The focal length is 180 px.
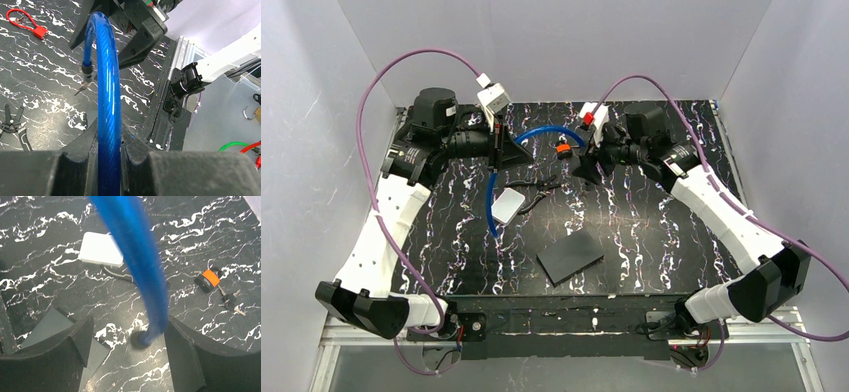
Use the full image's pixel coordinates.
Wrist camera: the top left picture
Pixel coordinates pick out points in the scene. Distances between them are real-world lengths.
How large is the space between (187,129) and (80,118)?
0.377m

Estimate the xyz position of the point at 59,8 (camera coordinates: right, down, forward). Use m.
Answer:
(-0.254, -0.321, 0.609)

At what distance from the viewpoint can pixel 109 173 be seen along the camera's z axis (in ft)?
0.299

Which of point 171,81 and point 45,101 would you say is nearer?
point 45,101

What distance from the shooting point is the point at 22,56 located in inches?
19.28

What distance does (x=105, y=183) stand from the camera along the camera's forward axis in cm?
9.0

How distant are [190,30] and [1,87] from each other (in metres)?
0.747

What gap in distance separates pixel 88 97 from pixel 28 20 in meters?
0.323

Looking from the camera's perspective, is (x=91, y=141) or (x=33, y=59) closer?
(x=91, y=141)

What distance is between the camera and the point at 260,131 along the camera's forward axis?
2.660 ft

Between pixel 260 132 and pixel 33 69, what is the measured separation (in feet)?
3.038

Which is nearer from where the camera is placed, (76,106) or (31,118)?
(31,118)

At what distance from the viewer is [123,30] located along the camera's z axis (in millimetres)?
263

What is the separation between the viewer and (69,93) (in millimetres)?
511

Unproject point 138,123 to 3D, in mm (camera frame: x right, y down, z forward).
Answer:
(25, 82, 573)

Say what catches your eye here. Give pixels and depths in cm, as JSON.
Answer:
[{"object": "lock", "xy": [107, 81], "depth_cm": 9.9}]

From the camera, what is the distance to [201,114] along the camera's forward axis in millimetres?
703

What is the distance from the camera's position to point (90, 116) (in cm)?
48.8
